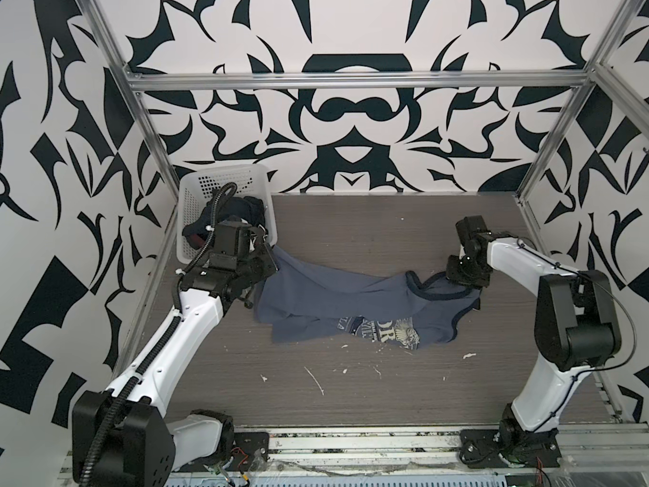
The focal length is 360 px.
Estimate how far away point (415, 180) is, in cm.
124.8
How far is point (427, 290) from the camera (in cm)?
97.0
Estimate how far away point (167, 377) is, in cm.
45.6
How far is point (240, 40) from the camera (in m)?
0.89
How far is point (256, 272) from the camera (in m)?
0.72
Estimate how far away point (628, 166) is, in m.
0.83
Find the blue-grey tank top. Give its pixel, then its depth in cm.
(297, 299), 90.0 cm
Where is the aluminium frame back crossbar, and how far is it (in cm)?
(133, 82), 94.5 cm
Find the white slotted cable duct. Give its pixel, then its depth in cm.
(378, 484), 71.6 cm
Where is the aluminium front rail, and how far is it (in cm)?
(627, 452), 76.6 cm
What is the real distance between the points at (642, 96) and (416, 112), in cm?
51.5
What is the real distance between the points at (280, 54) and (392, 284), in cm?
66.2
